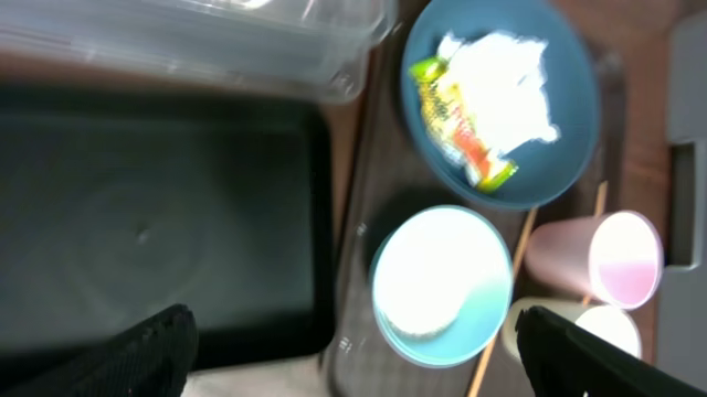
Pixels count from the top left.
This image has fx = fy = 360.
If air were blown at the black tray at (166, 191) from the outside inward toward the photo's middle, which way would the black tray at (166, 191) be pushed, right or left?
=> right
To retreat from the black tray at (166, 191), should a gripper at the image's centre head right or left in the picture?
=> right
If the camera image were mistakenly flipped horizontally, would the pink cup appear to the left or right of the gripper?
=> left
